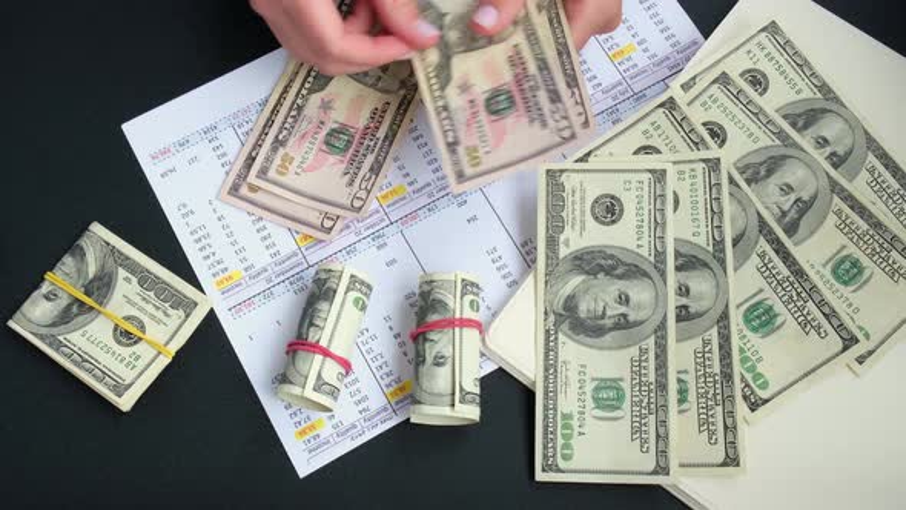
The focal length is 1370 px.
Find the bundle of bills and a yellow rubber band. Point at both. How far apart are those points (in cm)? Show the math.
Bundle of bills: pixel (111, 315), depth: about 64.5 cm
Yellow rubber band: pixel (108, 314), depth: about 64.5 cm
Difference in the image plane: about 0.2 cm
Depth difference = 64.5 - 64.5 = 0.0 cm
Total distance = sqrt(difference in the image plane^2 + depth difference^2) = sqrt(0.2^2 + 0.0^2) = 0.2 cm
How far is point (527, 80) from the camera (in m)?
0.664
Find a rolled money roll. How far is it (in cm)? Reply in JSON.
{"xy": [447, 351], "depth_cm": 62.8}
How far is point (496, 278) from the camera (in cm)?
66.0
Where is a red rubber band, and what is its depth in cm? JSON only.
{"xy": [447, 326], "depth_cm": 62.9}
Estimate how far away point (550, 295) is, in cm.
65.3
